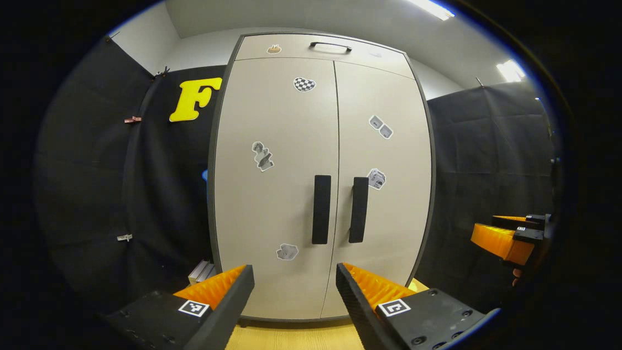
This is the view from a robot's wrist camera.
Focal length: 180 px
### Which of these two is further from the camera: the spot at (x=182, y=187), the spot at (x=367, y=74)?
spot at (x=182, y=187)

### Which of these two is further from the camera: the spot at (x=184, y=97), the spot at (x=410, y=141)?
spot at (x=184, y=97)

### If I'm looking through this camera, how far away is the spot at (x=387, y=205) (centimetres)?
35.5

### How distant is the spot at (x=182, y=187) from the spot at (x=184, y=97) (centimetres)?
61.8

### Can you tell how far the spot at (x=270, y=230) is from the camera (centimetres)?
33.2

### depth from camera for the spot at (x=343, y=55)
Use centimetres.
36.8

### How far off is the spot at (x=343, y=55) from the spot at (x=270, y=230) (centimetres)?
52.3

### Distance from the spot at (x=387, y=205) to the spot at (x=410, y=141) (centimetres)?
18.4

